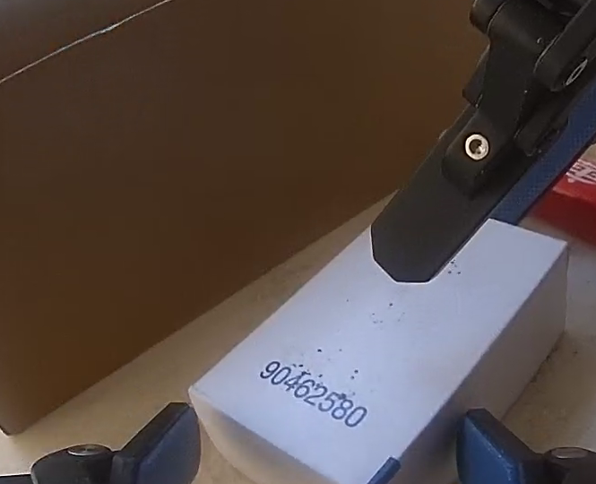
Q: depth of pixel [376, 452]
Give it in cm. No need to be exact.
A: 12
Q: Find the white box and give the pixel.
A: [379, 364]
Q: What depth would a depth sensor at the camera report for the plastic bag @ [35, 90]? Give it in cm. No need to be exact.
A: Not in view
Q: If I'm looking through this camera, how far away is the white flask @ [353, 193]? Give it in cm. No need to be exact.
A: No white flask in view
